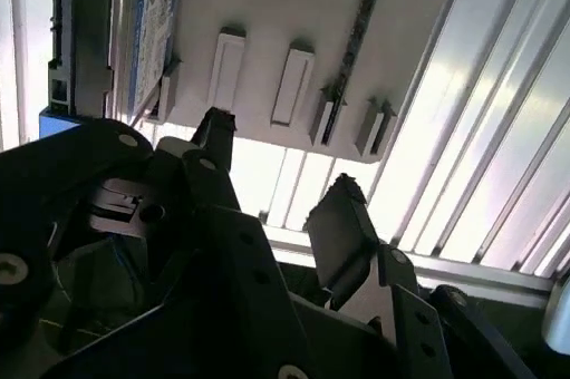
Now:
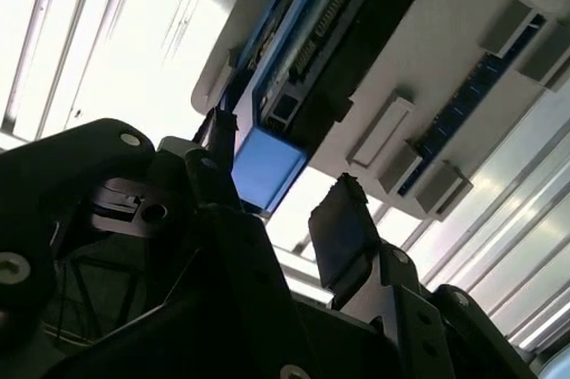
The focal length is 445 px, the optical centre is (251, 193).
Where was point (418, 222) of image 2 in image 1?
[371, 167]
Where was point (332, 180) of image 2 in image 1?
[268, 145]
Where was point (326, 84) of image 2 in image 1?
[80, 60]
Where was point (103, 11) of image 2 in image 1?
[13, 46]
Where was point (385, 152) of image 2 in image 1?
[301, 105]
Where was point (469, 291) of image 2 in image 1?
[454, 227]
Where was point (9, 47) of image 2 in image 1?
out of view
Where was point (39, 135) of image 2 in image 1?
hidden
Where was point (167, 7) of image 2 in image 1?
hidden
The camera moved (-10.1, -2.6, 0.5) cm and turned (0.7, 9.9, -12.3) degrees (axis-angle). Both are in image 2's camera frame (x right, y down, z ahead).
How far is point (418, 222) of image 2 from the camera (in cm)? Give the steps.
In image 1: (371, 167)
Lens distortion: small
Corrected for the turn = (371, 167) rotated by (-0.7, -9.9, 12.3) degrees = (294, 190)
Parallax in x = 294 - 418 = -124 px
Pixels from centre = 294 - 251 = 43 px
Depth = (focal length * move right - pixels from centre * move ahead) / parallax = (445 * (-10.1) - 43 * 0.5) / (-124) = (-4494.5 - 21.5) / (-124) = -4516 / (-124) = 36.4 cm
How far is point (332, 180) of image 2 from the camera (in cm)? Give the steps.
In image 1: (268, 145)
Lens distortion: small
Corrected for the turn = (268, 145) rotated by (-0.7, -9.9, 12.3) degrees = (201, 147)
Parallax in x = 201 - 332 = -131 px
Pixels from centre = 201 - 251 = -50 px
Depth = (focal length * move right - pixels from centre * move ahead) / parallax = (445 * (-10.1) - (-50) * 0.5) / (-131) = (-4494.5 - (-25)) / (-131) = -4469.5 / (-131) = 34.1 cm
